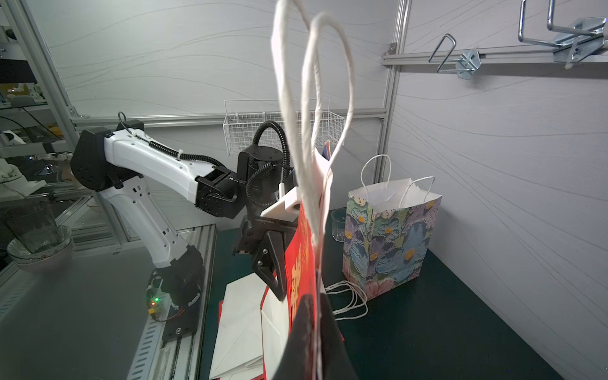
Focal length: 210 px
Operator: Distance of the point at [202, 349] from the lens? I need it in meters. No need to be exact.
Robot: The camera is 0.48 m from the point at [202, 349].
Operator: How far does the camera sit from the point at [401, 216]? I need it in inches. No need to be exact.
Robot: It's 20 in away.
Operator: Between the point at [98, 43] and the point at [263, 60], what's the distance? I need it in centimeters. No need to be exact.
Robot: Around 42 cm.
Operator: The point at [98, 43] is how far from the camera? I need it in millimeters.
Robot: The camera is 549 mm from the point at [98, 43].
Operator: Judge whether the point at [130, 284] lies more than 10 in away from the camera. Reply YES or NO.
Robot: YES
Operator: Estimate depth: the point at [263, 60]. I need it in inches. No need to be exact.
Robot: Roughly 27 in from the viewpoint.
